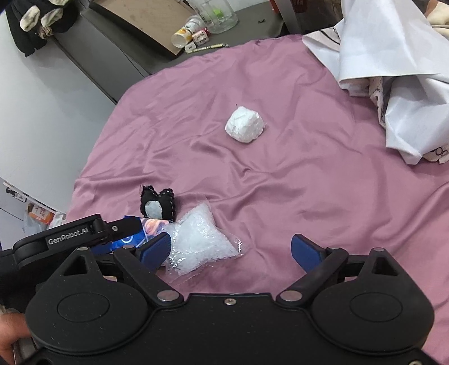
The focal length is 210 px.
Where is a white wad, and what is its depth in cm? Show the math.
Pixel: (245, 125)
Endpoints: (230, 116), (261, 134)
Size in the image = sqrt((261 - 230)^2 + (134 - 116)^2) = 36 px
True size ≈ 4.5 cm
Depth = focal length * true size / size in the image = 210 * 4.5 / 36 = 26.2 cm
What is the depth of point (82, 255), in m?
0.07
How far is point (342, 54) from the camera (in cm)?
18.7
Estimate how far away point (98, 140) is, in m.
0.47
